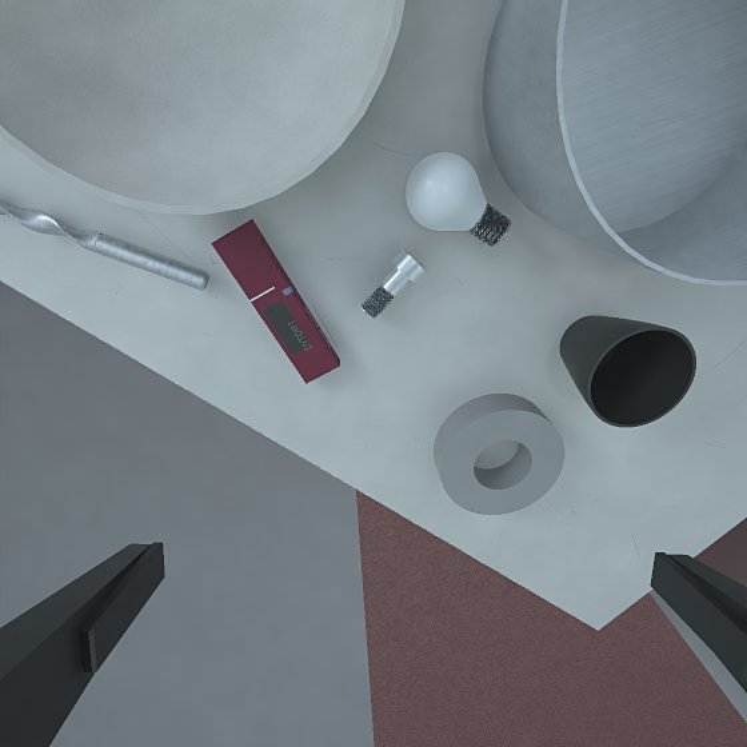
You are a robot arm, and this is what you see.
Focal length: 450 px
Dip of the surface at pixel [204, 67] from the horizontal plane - 0 degrees
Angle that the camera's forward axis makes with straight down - 25 degrees
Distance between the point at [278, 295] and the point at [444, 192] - 0.08 m
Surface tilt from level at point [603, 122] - 0 degrees
